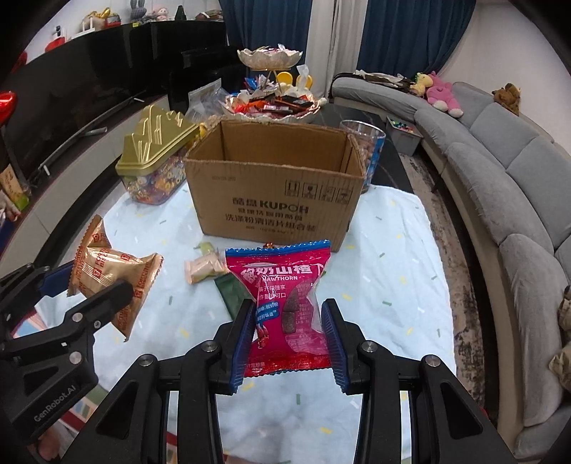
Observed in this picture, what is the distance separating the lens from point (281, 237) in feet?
1.11

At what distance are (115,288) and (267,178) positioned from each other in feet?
0.66

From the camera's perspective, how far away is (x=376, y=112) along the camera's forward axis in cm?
153.4

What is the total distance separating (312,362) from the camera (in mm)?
94

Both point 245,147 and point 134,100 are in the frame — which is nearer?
point 245,147

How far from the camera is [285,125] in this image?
33.0 cm

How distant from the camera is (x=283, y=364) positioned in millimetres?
93

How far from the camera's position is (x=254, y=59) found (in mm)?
442

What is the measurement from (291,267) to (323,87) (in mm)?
2644

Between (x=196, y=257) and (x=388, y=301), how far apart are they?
307mm

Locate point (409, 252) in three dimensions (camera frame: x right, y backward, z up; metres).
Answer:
(0.224, -0.364, -0.013)

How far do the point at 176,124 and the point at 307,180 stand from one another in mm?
360

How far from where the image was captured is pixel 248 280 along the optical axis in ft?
0.35

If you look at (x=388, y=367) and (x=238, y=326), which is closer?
(x=388, y=367)

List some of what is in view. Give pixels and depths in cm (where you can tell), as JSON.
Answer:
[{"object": "grey sofa", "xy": [499, 171]}, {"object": "pale pink wrapped bar", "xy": [200, 270], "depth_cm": 29.4}, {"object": "pink hawthorn snack packet", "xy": [286, 300], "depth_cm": 9.7}, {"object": "open cardboard box", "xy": [275, 193], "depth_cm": 27.0}, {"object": "dark green packet", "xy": [232, 296], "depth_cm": 28.5}]

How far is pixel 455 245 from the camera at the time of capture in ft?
3.04

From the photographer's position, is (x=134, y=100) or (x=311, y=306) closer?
(x=311, y=306)

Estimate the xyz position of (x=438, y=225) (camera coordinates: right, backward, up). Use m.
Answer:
(0.826, -1.008, 0.110)
